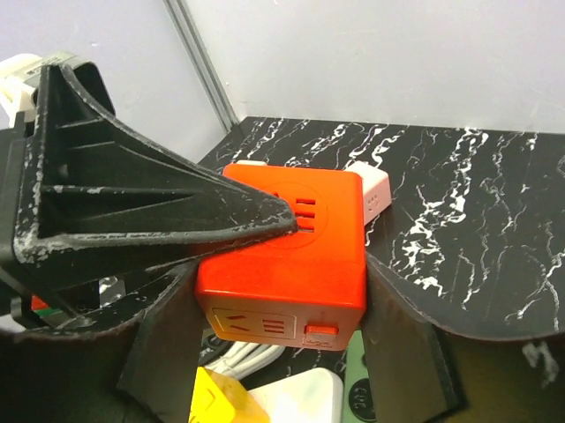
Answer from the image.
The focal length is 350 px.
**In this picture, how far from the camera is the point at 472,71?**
51.3 cm

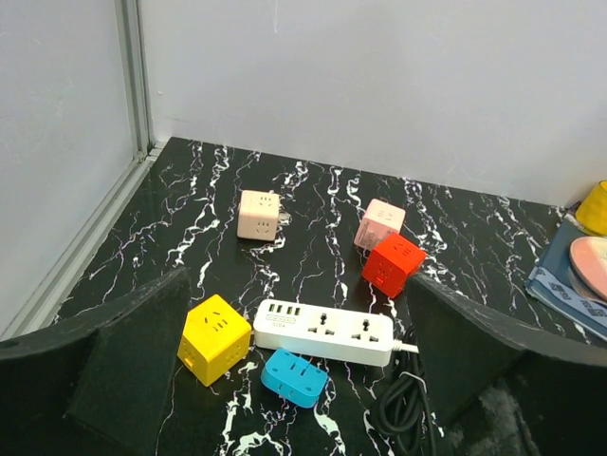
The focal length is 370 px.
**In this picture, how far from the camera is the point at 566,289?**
61.4 cm

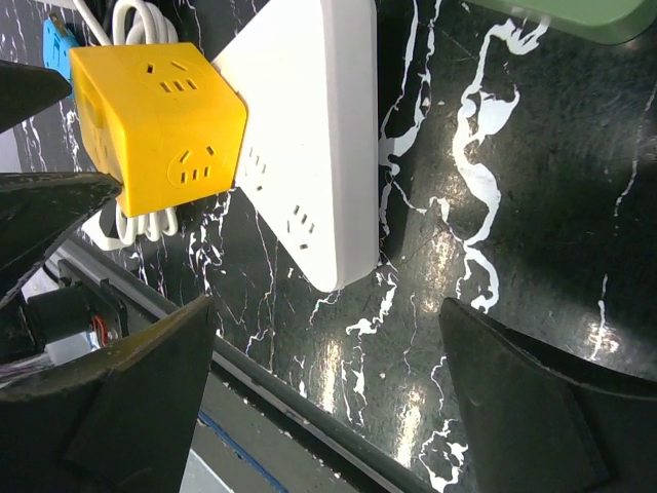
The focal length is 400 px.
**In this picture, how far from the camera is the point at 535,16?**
13.7 cm

